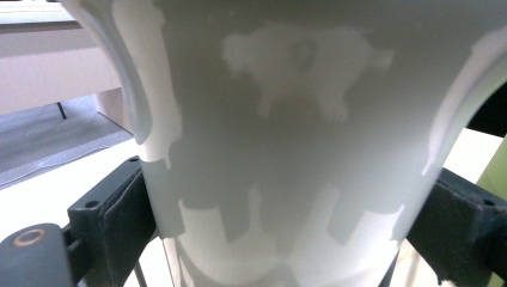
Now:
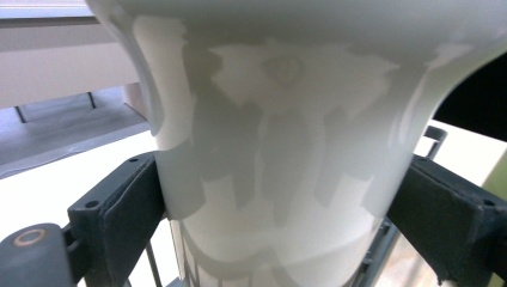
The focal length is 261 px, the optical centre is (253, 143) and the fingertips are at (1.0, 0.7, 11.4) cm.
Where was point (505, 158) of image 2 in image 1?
[502, 153]
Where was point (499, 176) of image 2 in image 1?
[497, 172]
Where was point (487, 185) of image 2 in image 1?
[484, 183]
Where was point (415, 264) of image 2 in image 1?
[414, 264]
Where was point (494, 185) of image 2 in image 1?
[491, 182]
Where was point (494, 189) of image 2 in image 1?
[493, 187]
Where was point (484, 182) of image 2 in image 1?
[480, 179]
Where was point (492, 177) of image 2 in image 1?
[488, 173]
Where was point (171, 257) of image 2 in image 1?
[165, 276]
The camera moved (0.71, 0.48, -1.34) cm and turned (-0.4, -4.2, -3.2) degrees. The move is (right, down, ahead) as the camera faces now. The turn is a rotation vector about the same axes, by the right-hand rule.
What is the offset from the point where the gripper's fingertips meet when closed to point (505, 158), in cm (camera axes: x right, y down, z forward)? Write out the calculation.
Same point in image 1: (502, 153)
Lens distortion: small
Corrected for the turn = (502, 153) rotated by (0.4, 4.2, 3.2) degrees = (540, 167)
Parallax in x = 540 - 505 = 35 px
Pixels from centre = 540 - 253 = 287 px
Depth = (focal length × move right - pixels from centre × move ahead) / parallax = (261 × 0.71 - 287 × (-1.34)) / 35 = (185.31 - (-384.58)) / 35 = 569.89 / 35 = 16.3 cm
Right of the camera ≈ 15.9 cm
Down from the camera ≈ 0.9 cm
From the fingertips = (right, down, depth) - fingertips = (15.9, 0.9, 16.3) - (1.0, 0.7, 11.4) = (14.9, 0.2, 4.9) cm
If I closed now, would that point be between the fingertips? no
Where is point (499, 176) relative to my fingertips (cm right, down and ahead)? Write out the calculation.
Same point in image 1: (497, 172)
Lens distortion: small
Corrected for the turn = (497, 172) rotated by (0.4, 4.2, 3.2) degrees = (533, 187)
Parallax in x = 533 - 499 = 34 px
Pixels from centre = 533 - 253 = 280 px
Depth = (focal length × move right - pixels from centre × move ahead) / parallax = (261 × 0.71 - 280 × (-1.34)) / 34 = (185.31 - (-375.2)) / 34 = 560.51 / 34 = 16.5 cm
Right of the camera = (x - centre x) × depth / focal length = (499 - 253) × 16.5 / 261 = 15.6 cm
Down from the camera = (y - centre y) × depth / focal length = (176 - 143) × 16.5 / 261 = 2.1 cm
From the fingertips = (right, down, depth) - fingertips = (15.6, 2.1, 16.5) - (1.0, 0.7, 11.4) = (14.6, 1.4, 5.1) cm
If I closed now, would that point be between the fingertips? no
